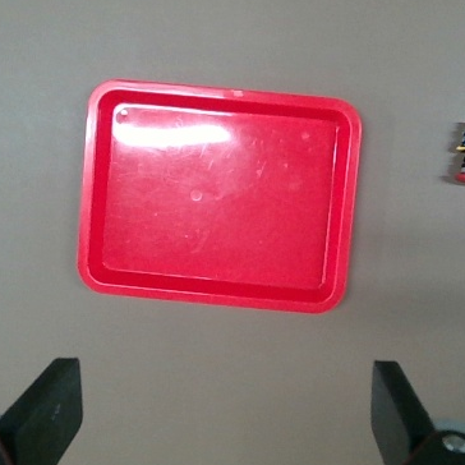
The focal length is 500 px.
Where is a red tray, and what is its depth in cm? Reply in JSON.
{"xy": [219, 190], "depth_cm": 63.1}
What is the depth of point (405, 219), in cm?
63.4
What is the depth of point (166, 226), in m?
0.635
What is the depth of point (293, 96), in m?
0.595
